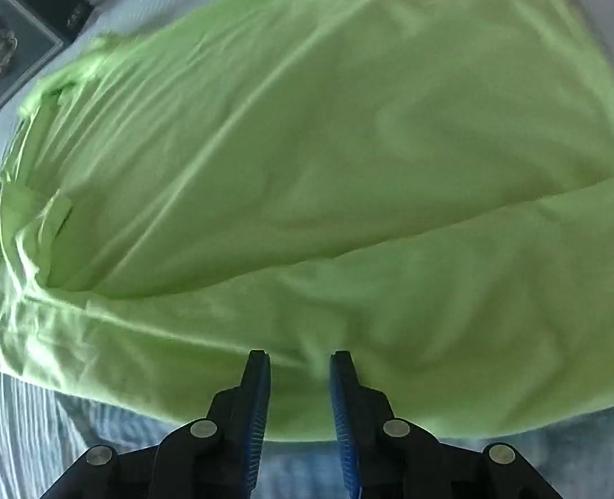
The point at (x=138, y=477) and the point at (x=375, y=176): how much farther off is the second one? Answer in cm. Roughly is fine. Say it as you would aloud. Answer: Nine centimetres.
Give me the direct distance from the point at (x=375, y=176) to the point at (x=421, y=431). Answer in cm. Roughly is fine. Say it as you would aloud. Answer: Eleven centimetres.
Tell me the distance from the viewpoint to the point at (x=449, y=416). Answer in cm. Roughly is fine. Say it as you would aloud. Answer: Eleven centimetres.
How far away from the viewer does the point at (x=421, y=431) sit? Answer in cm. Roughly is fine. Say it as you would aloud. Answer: Seven centimetres.
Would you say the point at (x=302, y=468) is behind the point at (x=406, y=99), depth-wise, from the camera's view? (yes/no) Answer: No.
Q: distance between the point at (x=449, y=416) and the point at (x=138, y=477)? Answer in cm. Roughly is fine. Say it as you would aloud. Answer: Ten centimetres.
